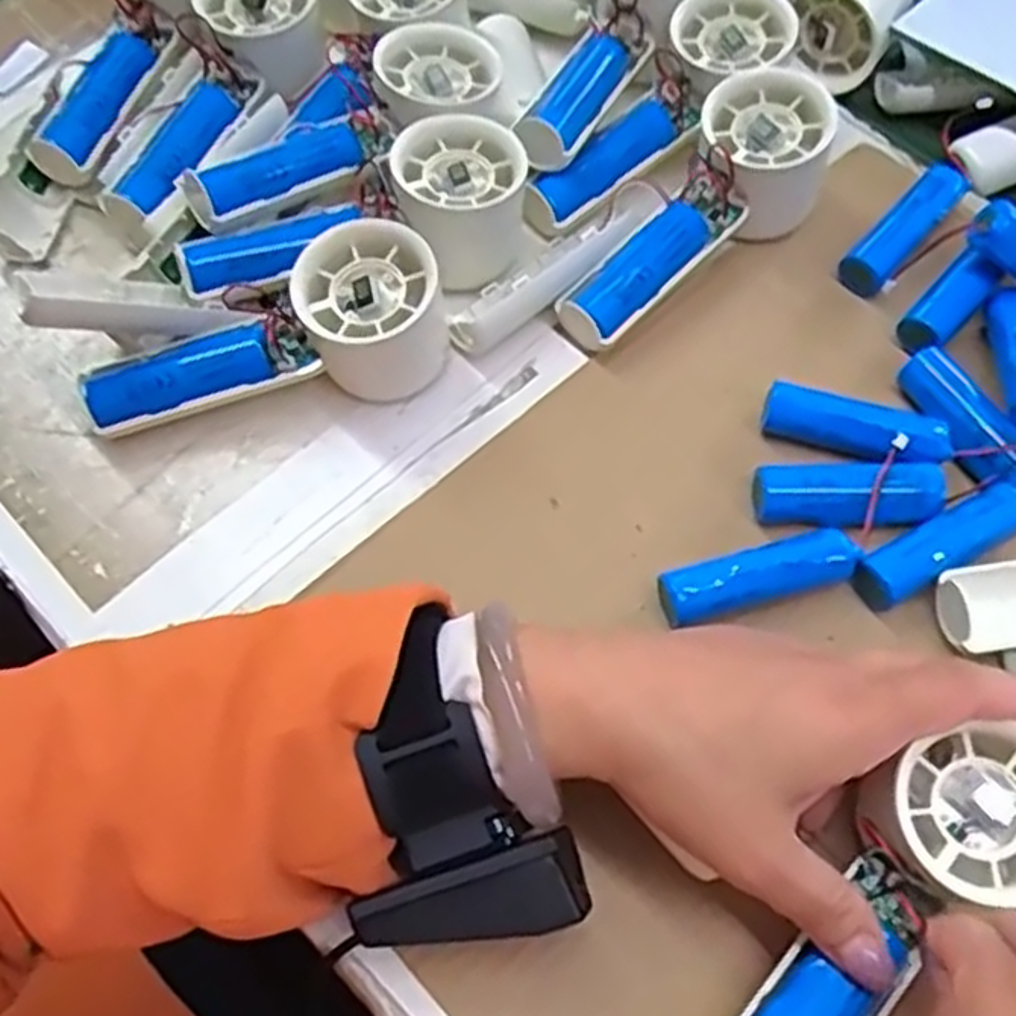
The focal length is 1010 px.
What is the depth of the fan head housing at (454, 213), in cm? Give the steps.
Edge pixels: (458, 114), (458, 292)
Real span ≈ 7.8 cm
Span in pixels = 292 − 114 = 178 px
Distance from the camera = focal length × real span ÷ span in pixels = 1010 × 7.8 ÷ 178 = 44.3 cm
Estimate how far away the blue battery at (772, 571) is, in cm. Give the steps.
Edge pixels: (661, 606), (862, 548)
Real span ≈ 8.0 cm
Span in pixels = √((862 − 661)² + (606 − 548)²) = 209 px
Distance from the camera = focal length × real span ÷ span in pixels = 1010 × 8.0 ÷ 209 = 38.7 cm
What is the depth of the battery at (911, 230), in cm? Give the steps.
Edge pixels: (957, 169), (847, 289)
Real span ≈ 7.5 cm
Span in pixels = √((957 − 847)² + (289 − 169)²) = 163 px
Distance from the camera = focal length × real span ÷ span in pixels = 1010 × 7.5 ÷ 163 = 46.5 cm
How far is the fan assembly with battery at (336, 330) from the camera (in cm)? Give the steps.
Edge pixels: (82, 377), (448, 333)
Real span ≈ 14.9 cm
Span in pixels = √((448 − 82)² + (377 − 333)²) = 369 px
Distance from the camera = focal length × real span ÷ span in pixels = 1010 × 14.9 ÷ 369 = 40.8 cm
